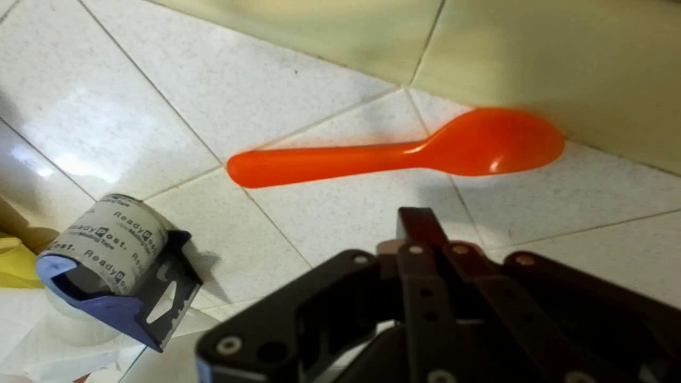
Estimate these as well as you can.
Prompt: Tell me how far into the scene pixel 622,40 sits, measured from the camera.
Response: That's 5.3 inches.

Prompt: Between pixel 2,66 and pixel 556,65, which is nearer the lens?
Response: Pixel 556,65 is the nearer one.

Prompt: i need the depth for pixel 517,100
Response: Its depth is about 6.2 inches.

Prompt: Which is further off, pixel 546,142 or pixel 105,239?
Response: I'd go with pixel 105,239.

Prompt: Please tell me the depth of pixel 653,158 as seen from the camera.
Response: Pixel 653,158 sits about 6.4 inches away.

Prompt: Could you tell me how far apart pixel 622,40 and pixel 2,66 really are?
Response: Somewhere around 10.9 inches.

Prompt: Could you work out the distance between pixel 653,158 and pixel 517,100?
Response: Looks like 2.5 inches.

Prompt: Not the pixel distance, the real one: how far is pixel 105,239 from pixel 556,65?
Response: Straight line: 9.5 inches.

